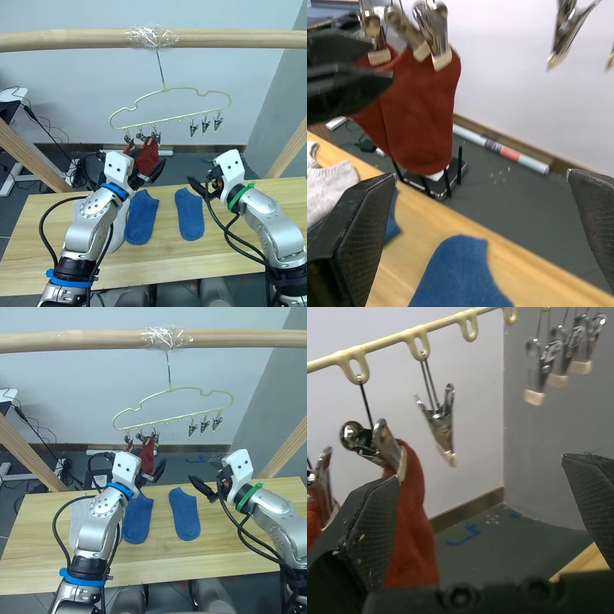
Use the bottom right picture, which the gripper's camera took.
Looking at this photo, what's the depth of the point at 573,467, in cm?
~9.8 cm.
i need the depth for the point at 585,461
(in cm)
~8.8 cm.
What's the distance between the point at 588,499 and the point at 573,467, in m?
~0.016 m.
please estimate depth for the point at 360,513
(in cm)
~7.2 cm.
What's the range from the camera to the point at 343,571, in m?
~0.064 m.
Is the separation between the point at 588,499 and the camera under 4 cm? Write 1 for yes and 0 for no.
0
